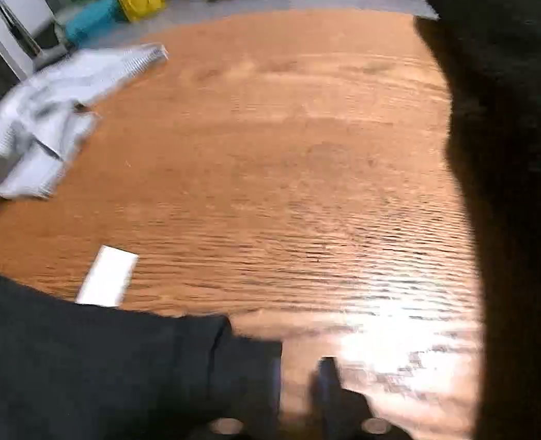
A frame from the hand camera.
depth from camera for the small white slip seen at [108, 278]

18.3 cm.

